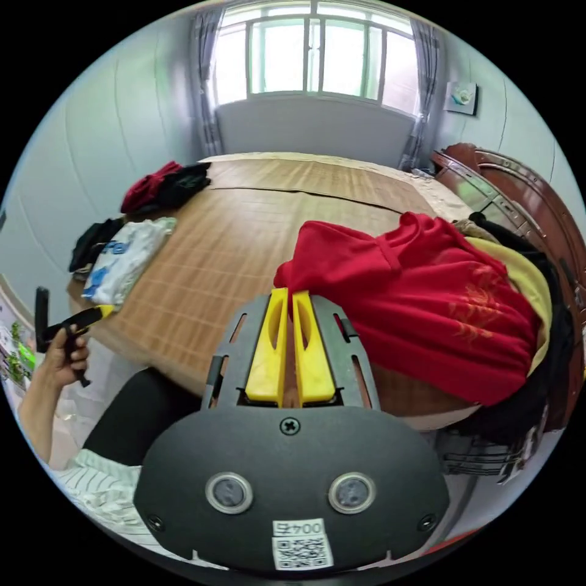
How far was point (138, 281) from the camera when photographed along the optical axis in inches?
15.94

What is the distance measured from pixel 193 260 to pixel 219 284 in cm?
14.6

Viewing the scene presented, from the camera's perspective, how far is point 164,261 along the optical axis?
452 millimetres

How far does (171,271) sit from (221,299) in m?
0.213

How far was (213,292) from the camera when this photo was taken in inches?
15.19

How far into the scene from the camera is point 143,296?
1.233 feet

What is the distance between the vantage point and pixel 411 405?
0.797 ft

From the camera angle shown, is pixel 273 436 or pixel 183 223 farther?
pixel 183 223

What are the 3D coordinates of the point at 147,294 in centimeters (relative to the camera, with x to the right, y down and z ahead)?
(-40.4, -1.5, 38.1)

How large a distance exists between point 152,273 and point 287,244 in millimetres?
426

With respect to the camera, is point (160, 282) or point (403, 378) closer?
point (403, 378)

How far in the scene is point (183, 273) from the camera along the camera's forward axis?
42.1 cm

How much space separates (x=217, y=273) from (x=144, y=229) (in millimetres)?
430

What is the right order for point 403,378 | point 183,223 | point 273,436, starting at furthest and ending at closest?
point 183,223 > point 403,378 > point 273,436

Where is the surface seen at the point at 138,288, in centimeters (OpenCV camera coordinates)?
(-45.8, -3.4, 39.1)

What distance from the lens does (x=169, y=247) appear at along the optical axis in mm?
489

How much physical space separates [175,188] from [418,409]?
1118mm

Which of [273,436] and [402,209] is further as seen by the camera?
[402,209]

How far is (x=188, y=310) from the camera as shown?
35.8cm

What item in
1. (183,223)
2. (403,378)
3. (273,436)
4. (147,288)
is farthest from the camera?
(183,223)

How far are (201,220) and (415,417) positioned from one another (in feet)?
2.825

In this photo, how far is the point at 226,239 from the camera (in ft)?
1.634

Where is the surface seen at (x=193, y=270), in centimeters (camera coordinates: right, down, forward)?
(-27.4, -8.2, 42.8)
